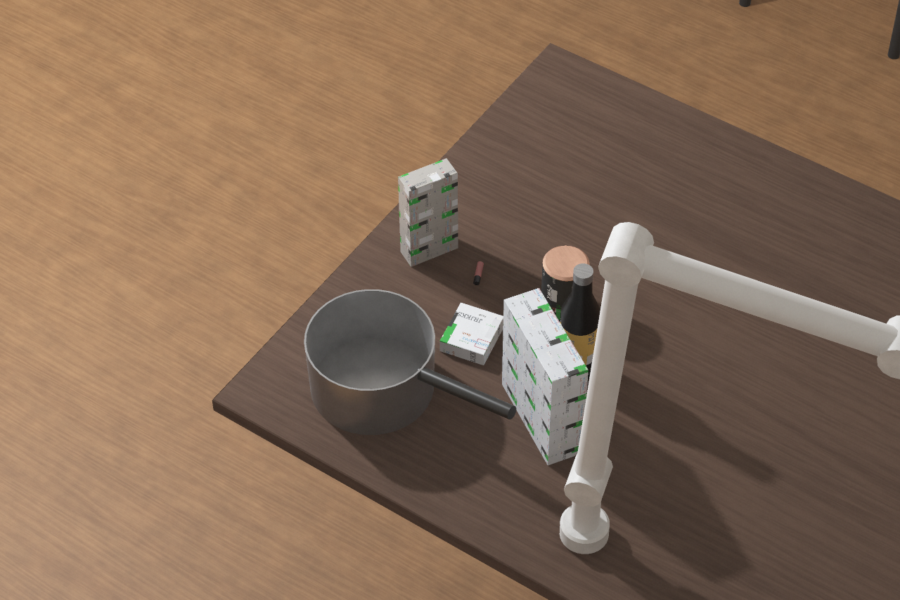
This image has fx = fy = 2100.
Depth check: which is nearer the camera, the box located at x=472, y=334 or the point at x=601, y=265?
Answer: The point at x=601, y=265.
How far is it from the battery located at x=478, y=273 over to the bottle located at x=581, y=314 in m? A rough figure will do.
Answer: 0.3 meters.
Looking at this photo, what's the depth of the pot located at x=378, y=364 in m? A rough figure will do.
Answer: 3.3 meters.
In terms of depth, which comes first from the camera: the point at x=331, y=487 or the battery located at x=478, y=273?
Answer: The battery located at x=478, y=273.
How far from the camera would you say the point at x=594, y=401 is in m? A rough figure will do.
Answer: 2.8 meters.
